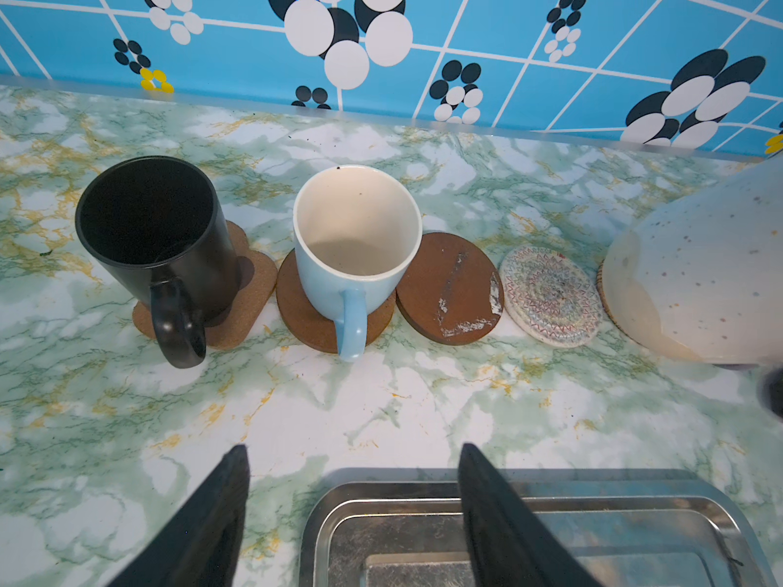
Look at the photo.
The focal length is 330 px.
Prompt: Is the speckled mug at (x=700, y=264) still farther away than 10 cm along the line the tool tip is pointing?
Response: No.

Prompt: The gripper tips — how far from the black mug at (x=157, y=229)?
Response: 0.239 m.

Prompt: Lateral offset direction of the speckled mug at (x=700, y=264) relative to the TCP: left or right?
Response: Right.

